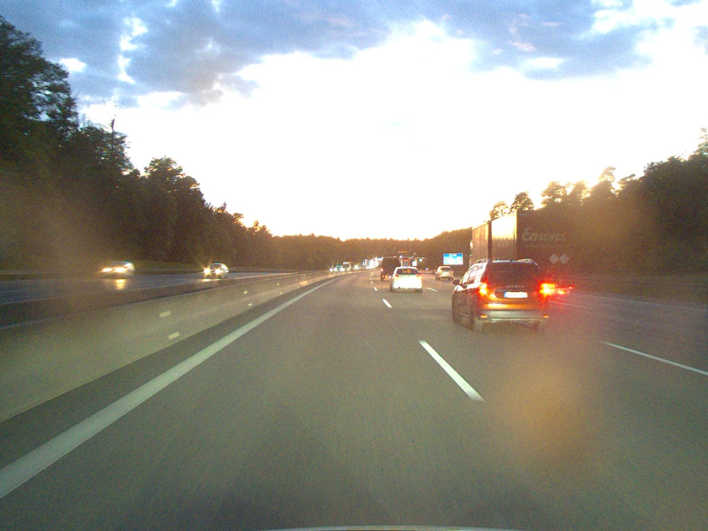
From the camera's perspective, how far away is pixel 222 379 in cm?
964

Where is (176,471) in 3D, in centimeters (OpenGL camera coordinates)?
(-136, -149, -549)

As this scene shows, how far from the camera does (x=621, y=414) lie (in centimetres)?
748

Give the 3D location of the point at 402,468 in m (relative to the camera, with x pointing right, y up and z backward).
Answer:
(0.37, -1.46, -5.38)

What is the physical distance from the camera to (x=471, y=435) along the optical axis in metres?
6.50

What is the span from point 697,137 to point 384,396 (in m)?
72.9

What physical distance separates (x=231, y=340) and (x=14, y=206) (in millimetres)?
55883

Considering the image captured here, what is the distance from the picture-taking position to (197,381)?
9.44m

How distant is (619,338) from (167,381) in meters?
9.94

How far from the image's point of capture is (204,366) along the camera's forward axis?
35.5ft

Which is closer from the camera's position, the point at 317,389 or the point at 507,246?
the point at 317,389

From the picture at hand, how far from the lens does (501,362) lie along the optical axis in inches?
451

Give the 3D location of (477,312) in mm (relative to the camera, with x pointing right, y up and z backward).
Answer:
(2877, -1044, -16592)

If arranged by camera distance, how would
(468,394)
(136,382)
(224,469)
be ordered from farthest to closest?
(136,382) > (468,394) > (224,469)

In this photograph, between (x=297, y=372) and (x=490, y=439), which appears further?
(x=297, y=372)

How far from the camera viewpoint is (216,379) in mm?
9561

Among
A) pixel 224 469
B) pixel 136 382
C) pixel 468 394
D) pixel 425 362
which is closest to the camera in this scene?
pixel 224 469

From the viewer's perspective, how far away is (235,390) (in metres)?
8.89

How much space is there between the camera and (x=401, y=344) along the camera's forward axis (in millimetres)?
13969

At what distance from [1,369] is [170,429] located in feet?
6.22

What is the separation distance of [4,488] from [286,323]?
13.9m

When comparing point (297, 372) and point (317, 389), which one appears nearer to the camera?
point (317, 389)

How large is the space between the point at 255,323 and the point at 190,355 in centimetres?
659
